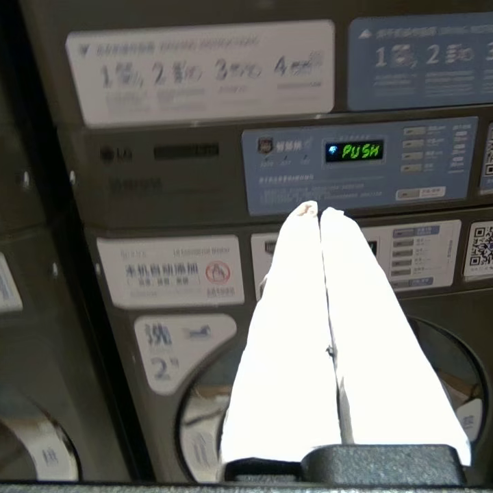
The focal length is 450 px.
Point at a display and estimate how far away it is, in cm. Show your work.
Location: (342, 151)
Opposite edges: (325, 152), (383, 149)
Apparent span = sqrt((383 - 325)^2 + (152 - 149)^2) = 58 px
Actual span ≈ 6.8 cm
Depth = focal length * actual span / apparent span = 450 * 6.8 / 58 = 52.8 cm
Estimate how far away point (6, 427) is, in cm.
73.6
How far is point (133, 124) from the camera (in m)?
0.505
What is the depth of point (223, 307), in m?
0.628
